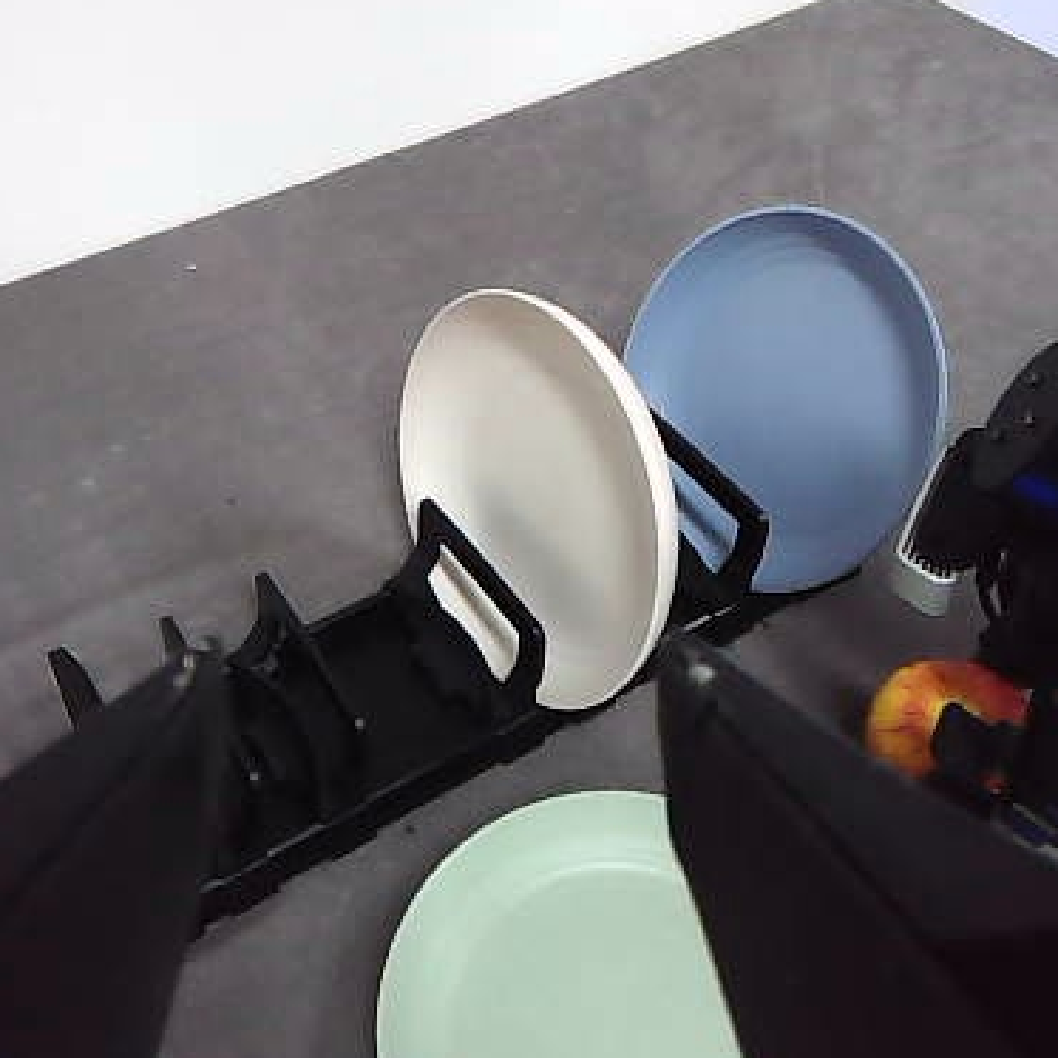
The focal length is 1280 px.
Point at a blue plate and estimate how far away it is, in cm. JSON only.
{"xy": [784, 344], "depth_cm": 67.4}
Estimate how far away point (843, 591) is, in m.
0.688
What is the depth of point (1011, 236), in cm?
91.1
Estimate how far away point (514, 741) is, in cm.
61.8
